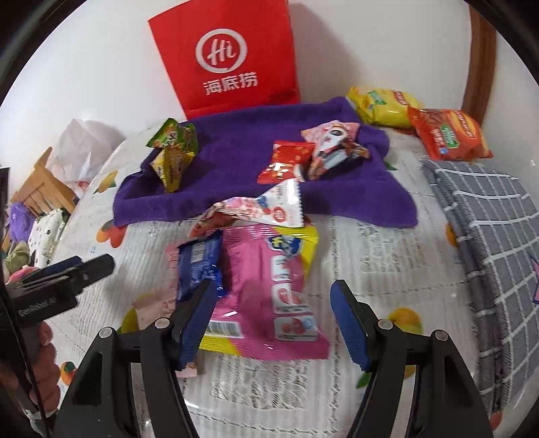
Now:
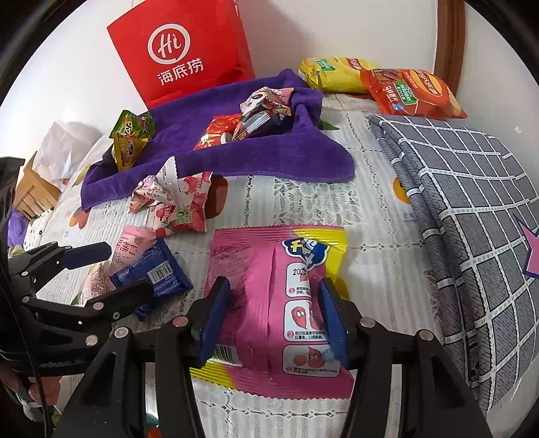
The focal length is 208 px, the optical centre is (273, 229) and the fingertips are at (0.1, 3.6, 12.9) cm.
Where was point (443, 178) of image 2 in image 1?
[485, 228]
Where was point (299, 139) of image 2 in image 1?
[378, 185]
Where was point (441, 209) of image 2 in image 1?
[484, 256]
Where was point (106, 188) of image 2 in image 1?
[152, 207]
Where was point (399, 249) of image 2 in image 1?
[452, 288]
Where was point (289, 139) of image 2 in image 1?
[370, 185]
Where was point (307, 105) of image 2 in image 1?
[375, 146]
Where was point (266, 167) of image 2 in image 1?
[350, 210]
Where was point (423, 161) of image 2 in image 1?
[473, 214]
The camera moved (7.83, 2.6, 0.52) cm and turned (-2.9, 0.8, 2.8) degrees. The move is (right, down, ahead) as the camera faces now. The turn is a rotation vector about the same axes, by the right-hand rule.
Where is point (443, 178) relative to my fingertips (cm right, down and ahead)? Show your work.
Match in image 1: (485, 228)
Lens distortion: too large to triangulate
Depth: about 13.3 cm
Right of the camera: about 14.9 cm
Down from the camera: about -4.5 cm
From the fingertips = (right, down, depth) - fingertips = (14.9, -4.5, 13.3) - (0.1, 3.6, 12.9) = (14.8, -8.1, 0.4) cm
If I closed now, would that point be between the fingertips? no
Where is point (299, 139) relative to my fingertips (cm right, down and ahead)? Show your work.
Match in image 1: (378, 185)
Lens distortion: too large to triangulate
Depth: about 17.1 cm
Right of the camera: about 2.3 cm
Down from the camera: about -7.9 cm
From the fingertips = (right, down, depth) - fingertips = (2.3, -7.9, 17.1) - (0.1, 3.6, 12.9) = (2.2, -11.5, 4.2) cm
If I closed now, would that point be between the fingertips? no
